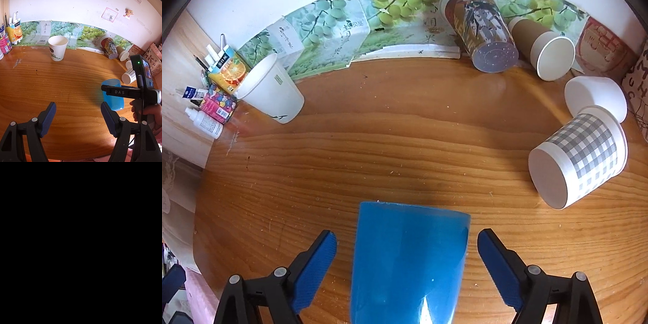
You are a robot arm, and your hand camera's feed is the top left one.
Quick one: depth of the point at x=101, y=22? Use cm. 33.0 cm
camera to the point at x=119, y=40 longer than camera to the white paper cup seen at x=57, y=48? yes
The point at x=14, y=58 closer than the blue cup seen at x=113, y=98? no
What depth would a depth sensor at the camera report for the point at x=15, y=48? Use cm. 29.2 cm
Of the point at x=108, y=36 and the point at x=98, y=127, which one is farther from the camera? the point at x=108, y=36
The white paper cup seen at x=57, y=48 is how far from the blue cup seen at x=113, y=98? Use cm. 23.9 cm
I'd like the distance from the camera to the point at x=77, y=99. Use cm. 25.2 cm
